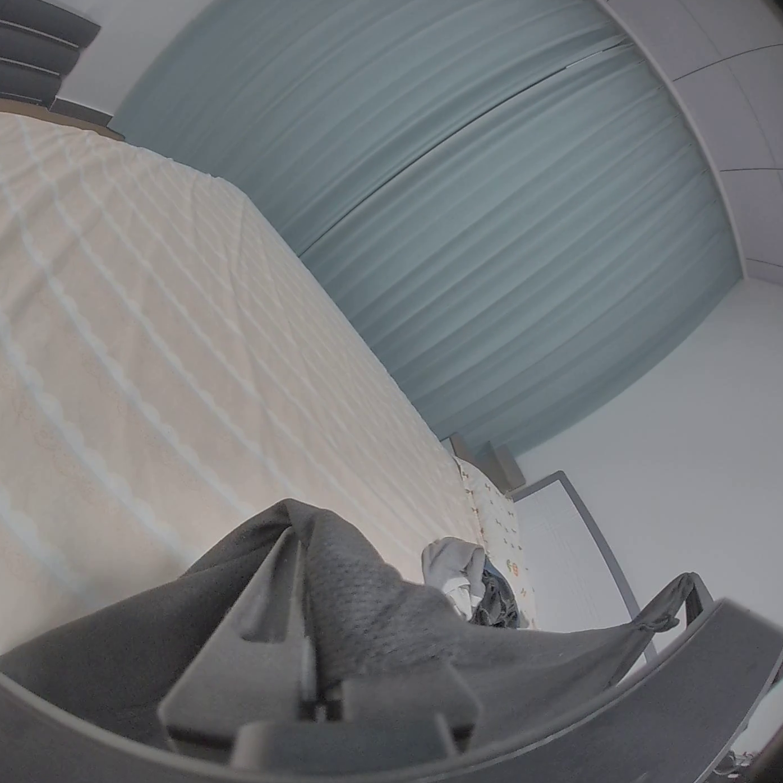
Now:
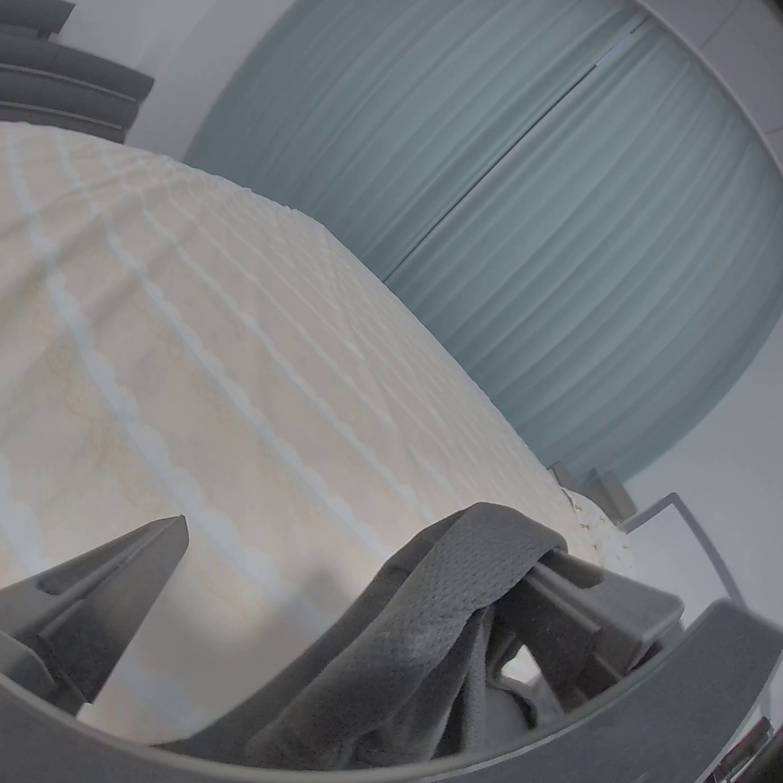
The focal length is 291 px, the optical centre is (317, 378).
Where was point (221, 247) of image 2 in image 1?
[122, 233]
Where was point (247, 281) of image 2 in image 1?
[140, 267]
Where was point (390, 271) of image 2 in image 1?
[308, 244]
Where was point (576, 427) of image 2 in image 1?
[473, 403]
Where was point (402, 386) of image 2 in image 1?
[278, 359]
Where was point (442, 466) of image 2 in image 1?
[300, 429]
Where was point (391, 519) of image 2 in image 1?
[233, 465]
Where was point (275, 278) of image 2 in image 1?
[170, 261]
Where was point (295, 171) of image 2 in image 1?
[230, 134]
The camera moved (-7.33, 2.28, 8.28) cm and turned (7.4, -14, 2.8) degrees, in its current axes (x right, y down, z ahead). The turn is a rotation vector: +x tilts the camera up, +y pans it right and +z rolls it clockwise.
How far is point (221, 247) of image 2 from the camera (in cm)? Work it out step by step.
Match in image 1: (122, 233)
Lens distortion: too large to triangulate
Depth by eye ≈ 35.6 cm
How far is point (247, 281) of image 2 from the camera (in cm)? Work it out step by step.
Match in image 1: (140, 267)
Lens distortion: too large to triangulate
Depth by eye ≈ 33.8 cm
